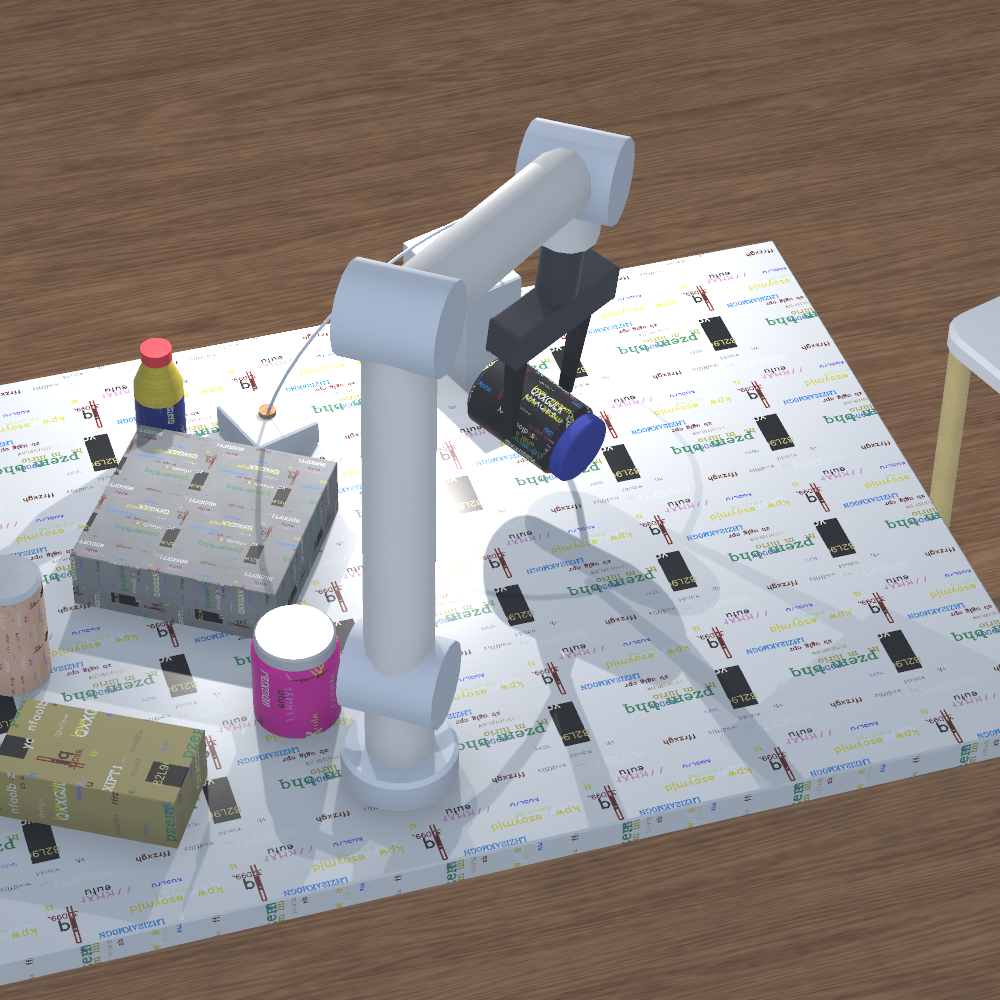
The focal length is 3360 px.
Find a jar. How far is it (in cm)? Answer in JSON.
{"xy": [542, 421], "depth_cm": 314.0}
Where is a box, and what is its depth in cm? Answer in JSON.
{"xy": [101, 772], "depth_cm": 289.3}
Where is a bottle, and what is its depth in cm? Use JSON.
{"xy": [159, 388], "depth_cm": 320.3}
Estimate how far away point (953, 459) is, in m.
3.947
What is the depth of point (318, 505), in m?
3.151
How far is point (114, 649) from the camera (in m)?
3.088
